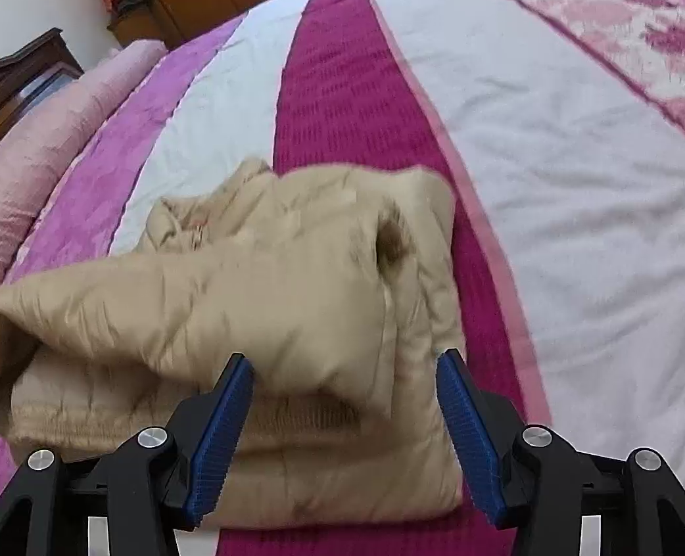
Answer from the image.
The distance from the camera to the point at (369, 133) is 40.6 centimetres.
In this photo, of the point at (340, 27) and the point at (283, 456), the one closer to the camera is the point at (283, 456).
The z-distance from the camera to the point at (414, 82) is 42.4 centimetres.
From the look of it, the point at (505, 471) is 6.8 centimetres from the camera.
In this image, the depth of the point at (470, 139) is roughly 32.8 centimetres.
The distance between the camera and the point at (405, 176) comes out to 26.0 centimetres.
